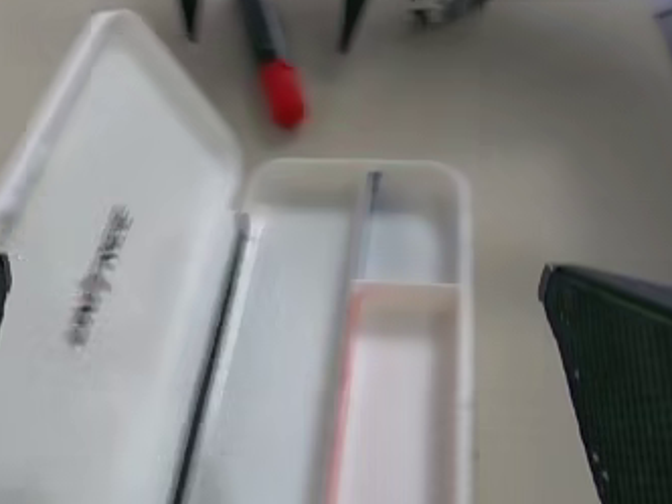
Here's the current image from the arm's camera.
The point at (312,264) lies at roughly 11.6 inches from the camera.
Of the pair the point at (140,292) and the point at (177,75), the one farther out is the point at (177,75).
The distance between the lens and the point at (213,405) is 10.2 inches.
